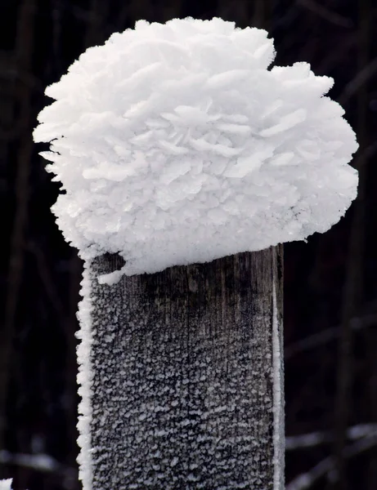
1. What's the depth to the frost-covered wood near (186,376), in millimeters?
444mm.
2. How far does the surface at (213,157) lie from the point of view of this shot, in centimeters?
43cm.
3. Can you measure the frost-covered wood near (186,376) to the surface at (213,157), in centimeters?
11cm.
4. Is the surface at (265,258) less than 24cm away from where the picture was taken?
No.
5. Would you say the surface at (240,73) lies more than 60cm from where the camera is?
No.
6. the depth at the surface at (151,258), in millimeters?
435mm.
